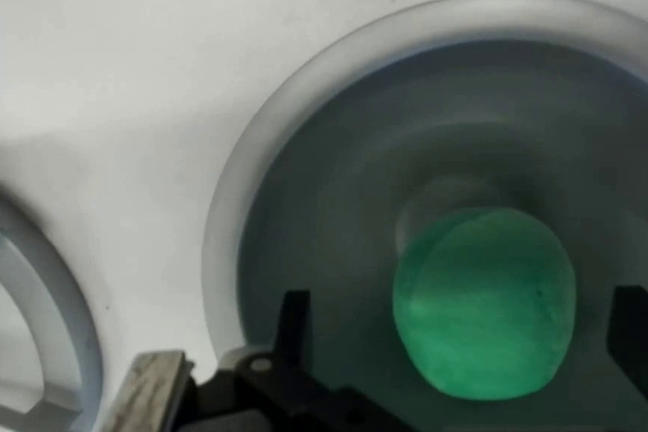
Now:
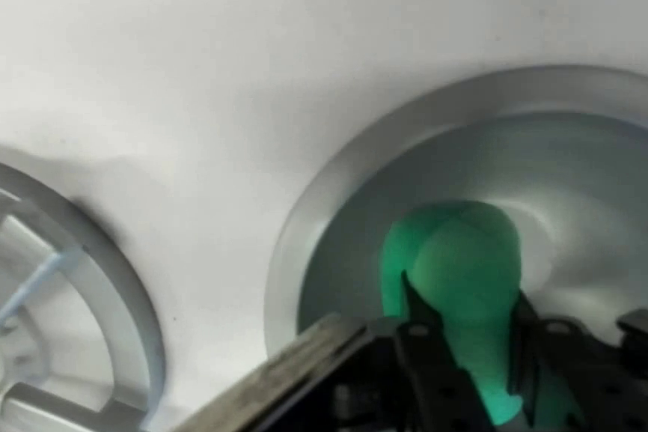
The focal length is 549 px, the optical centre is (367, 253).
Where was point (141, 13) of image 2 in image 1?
out of view
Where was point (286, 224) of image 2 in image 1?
[213, 193]
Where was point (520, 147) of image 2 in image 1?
[447, 88]
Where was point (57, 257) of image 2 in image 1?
out of view
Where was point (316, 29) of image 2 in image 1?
out of view
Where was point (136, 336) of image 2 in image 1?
[64, 327]
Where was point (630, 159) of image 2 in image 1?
[563, 90]
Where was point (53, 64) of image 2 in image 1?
out of view
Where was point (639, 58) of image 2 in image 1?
out of view
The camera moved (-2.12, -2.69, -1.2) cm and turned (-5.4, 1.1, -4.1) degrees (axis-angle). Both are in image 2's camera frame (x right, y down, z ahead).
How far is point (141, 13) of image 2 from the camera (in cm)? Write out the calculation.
Same point in image 1: out of view, so can't triangulate
Depth by eye ≈ 14.7 cm
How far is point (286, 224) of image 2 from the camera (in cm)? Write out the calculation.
Same point in image 1: (213, 193)
Lens distortion: small
Corrected for the turn = (213, 193) rotated by (5.4, -1.1, 4.1) degrees = (206, 128)
Parallax in y = 128 - 224 = -96 px
Pixels from centre = 128 - 253 = -125 px
Depth = (focal length * move down - pixels from centre * move ahead) / parallax = (549 * (-2.69) - (-125) * (-1.2)) / (-96) = (-1476.81 - 150) / (-96) = -1626.81 / (-96) = 16.9 cm
